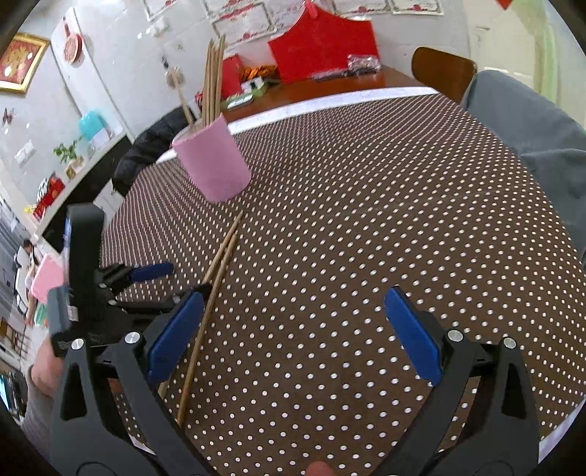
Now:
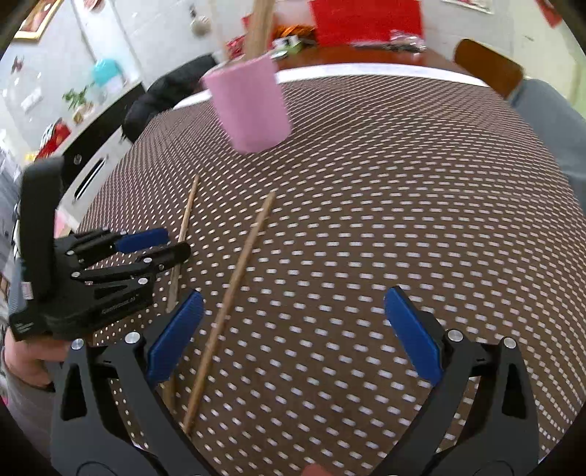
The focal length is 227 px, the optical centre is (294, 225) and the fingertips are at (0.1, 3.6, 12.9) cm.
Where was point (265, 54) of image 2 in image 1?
[219, 116]
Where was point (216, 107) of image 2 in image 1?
[185, 168]
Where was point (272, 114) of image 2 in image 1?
[232, 168]
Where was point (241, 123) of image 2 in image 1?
[207, 180]
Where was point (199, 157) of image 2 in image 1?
[179, 209]
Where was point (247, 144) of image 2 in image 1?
[215, 195]
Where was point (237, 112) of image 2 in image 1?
[202, 172]
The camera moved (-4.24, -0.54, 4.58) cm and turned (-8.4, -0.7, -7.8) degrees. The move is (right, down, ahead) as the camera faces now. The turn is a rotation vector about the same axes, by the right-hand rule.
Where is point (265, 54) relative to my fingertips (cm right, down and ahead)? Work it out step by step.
Same point in image 1: (219, 116)
Lens distortion: too large to triangulate
Depth by eye ≈ 18.7 cm
Right of the camera ≈ -3.1 cm
Down from the camera ≈ -18.0 cm
From the fingertips = (right, down, depth) - fingertips = (-3.1, -18.0, 18.7) - (0.1, 3.6, 12.9) = (-3.2, -21.6, 5.8) cm
Between the fingers? no
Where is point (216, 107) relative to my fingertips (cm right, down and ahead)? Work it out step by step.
Same point in image 1: (185, 168)
Lens distortion: too large to triangulate
Depth by eye ≈ 21.9 cm
Right of the camera ≈ -8.7 cm
Down from the camera ≈ -13.3 cm
From the fingertips = (right, down, depth) - fingertips = (-8.7, -13.3, 21.9) - (0.1, 3.6, 12.9) = (-8.8, -16.9, 9.0) cm
Between the fingers? no
